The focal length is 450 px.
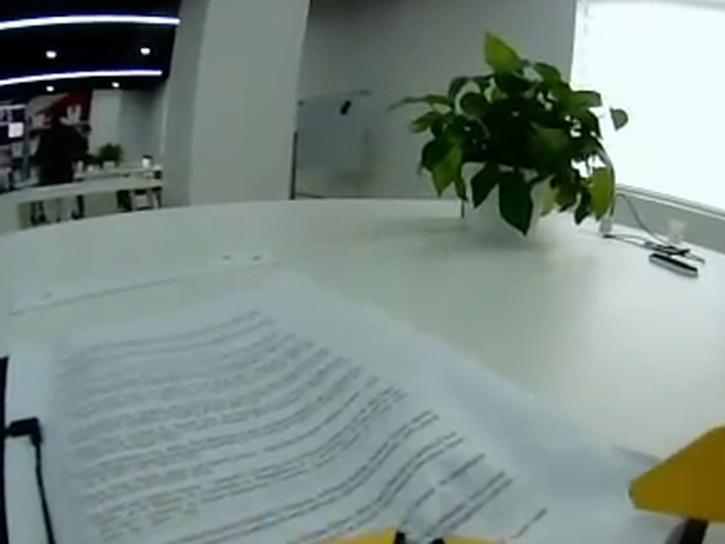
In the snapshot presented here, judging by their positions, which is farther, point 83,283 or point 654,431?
point 83,283

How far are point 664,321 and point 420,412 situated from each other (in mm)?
340

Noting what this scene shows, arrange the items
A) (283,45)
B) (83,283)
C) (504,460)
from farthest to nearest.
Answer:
(283,45) > (83,283) > (504,460)

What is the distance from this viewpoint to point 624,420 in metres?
0.192

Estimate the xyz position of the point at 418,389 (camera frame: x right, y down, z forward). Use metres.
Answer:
(0.024, 0.051, 0.190)

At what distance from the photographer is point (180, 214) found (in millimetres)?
844

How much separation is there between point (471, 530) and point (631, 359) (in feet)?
0.754

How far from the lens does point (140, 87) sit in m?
5.681

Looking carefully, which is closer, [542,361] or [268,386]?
[268,386]

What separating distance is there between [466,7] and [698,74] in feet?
5.232

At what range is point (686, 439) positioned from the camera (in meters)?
0.171

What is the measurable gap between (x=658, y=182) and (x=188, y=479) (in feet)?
7.858

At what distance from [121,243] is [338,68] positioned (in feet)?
11.346

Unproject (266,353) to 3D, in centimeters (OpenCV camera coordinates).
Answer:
(-5.1, 4.1, 22.7)

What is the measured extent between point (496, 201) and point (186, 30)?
110.12 inches

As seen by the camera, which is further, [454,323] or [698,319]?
[698,319]

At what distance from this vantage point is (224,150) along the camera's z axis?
2619 millimetres

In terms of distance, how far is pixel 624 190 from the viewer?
77.84 inches

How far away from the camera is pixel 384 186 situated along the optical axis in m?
3.142

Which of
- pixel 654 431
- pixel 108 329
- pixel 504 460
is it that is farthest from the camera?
pixel 108 329

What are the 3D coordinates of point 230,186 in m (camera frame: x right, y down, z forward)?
(-0.840, -0.555, 2.711)

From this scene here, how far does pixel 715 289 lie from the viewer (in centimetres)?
56.5

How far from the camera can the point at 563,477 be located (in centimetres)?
12.8
